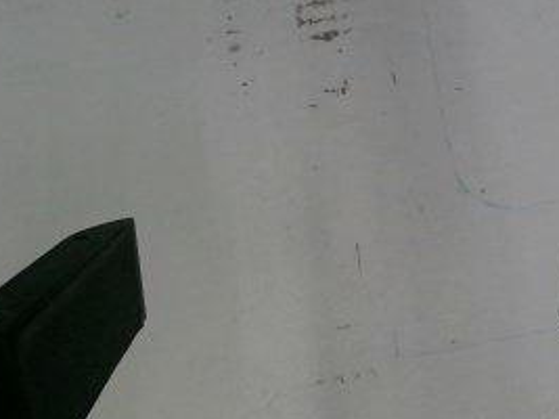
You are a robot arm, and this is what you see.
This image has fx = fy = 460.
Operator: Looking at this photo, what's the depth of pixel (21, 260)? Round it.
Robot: Approx. 10 inches
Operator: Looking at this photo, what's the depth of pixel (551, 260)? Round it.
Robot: Approx. 10 inches
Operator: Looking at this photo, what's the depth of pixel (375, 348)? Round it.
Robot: Approx. 10 inches
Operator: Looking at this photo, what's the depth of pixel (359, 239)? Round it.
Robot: Approx. 10 inches
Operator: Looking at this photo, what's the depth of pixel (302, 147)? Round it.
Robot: Approx. 10 inches
